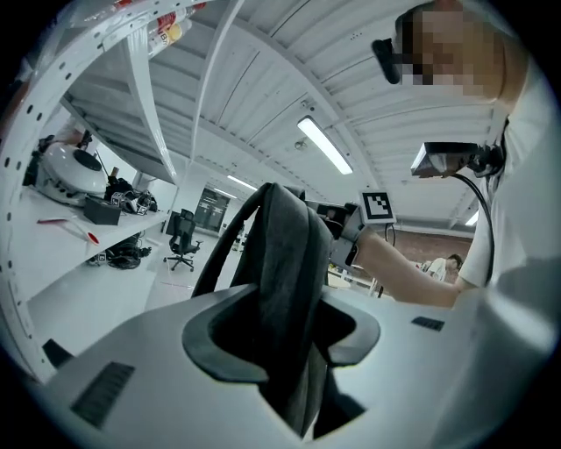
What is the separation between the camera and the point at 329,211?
22.0 centimetres

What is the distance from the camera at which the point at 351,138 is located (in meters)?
1.580

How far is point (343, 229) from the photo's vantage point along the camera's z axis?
7.93 inches

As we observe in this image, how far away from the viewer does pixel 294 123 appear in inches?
72.37

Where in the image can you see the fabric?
(286, 253)

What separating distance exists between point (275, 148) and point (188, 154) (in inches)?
71.71

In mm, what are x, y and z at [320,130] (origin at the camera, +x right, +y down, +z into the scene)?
(519, -1206, 1488)

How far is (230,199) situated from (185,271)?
11.244ft

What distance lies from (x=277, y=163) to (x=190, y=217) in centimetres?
242.9

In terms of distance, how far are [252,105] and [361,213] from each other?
7.757ft

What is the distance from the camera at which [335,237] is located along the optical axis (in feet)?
0.686

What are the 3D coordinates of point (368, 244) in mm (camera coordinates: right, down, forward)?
(145, 36, 194)

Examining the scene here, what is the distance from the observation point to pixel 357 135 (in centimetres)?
162.6

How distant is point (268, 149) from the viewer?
2777 mm

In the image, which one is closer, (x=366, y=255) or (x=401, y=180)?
(x=366, y=255)

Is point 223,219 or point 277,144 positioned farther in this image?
point 223,219

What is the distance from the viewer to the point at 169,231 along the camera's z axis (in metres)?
3.738

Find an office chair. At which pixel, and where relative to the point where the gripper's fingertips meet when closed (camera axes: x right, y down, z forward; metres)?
(183, 237), offset (-1.822, 0.227, 2.035)
